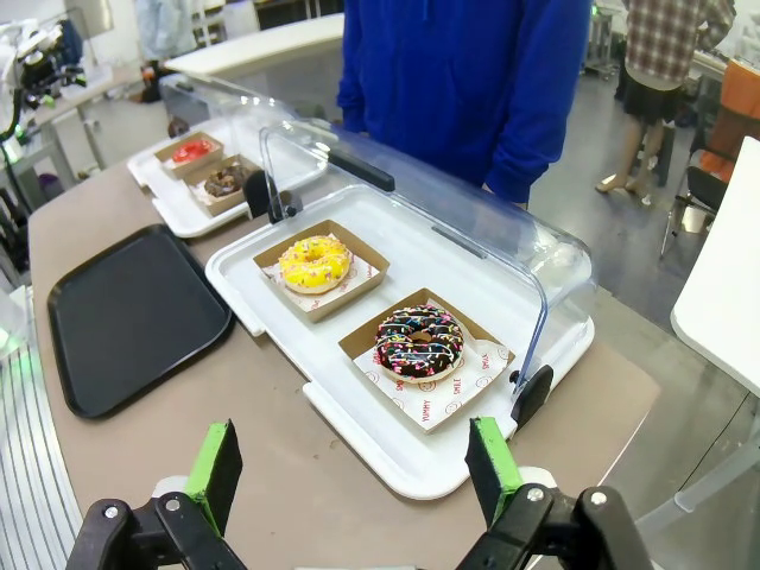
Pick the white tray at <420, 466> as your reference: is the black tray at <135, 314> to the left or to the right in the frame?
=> left
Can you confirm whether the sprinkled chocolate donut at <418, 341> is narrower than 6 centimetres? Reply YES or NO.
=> NO
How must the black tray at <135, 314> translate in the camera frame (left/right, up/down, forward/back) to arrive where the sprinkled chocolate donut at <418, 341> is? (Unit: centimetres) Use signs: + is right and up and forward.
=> [39.2, -2.0, -10.8]
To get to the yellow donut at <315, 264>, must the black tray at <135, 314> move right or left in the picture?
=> right
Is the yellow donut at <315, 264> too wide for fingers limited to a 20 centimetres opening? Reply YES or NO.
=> NO
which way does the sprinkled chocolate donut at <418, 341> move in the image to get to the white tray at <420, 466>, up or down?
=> down
